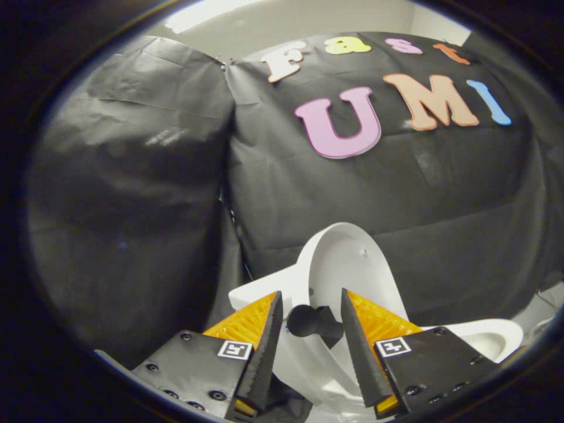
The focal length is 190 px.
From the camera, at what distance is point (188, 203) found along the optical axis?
0.587 meters

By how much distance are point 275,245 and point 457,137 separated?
2.780ft

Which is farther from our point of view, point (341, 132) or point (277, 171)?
point (277, 171)

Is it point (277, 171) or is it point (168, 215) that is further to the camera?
point (277, 171)

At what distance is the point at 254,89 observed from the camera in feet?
2.508

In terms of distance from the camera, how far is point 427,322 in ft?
1.472

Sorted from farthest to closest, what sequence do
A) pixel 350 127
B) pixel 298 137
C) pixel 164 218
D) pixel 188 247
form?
pixel 298 137, pixel 350 127, pixel 188 247, pixel 164 218

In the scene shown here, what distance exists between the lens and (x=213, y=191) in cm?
70.9

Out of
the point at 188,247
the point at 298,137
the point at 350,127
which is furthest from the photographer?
the point at 298,137

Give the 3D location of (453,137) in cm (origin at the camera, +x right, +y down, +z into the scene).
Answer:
(57.8, -31.5, 41.9)

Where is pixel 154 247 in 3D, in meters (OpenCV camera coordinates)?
(-0.347, 0.101, 0.426)

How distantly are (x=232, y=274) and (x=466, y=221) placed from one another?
866 mm

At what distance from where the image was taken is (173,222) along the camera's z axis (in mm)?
514

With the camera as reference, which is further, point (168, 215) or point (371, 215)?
point (371, 215)

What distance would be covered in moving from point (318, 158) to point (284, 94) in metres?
0.405

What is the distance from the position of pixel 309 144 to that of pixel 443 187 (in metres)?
0.523

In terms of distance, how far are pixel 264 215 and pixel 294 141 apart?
36.1 cm

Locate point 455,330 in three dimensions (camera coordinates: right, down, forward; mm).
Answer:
(419, 351, 234)

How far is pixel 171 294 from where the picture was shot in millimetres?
414

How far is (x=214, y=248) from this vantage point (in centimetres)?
65.6

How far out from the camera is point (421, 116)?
0.458 meters

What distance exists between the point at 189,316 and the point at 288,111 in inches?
36.39

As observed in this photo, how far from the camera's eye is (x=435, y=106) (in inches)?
16.59
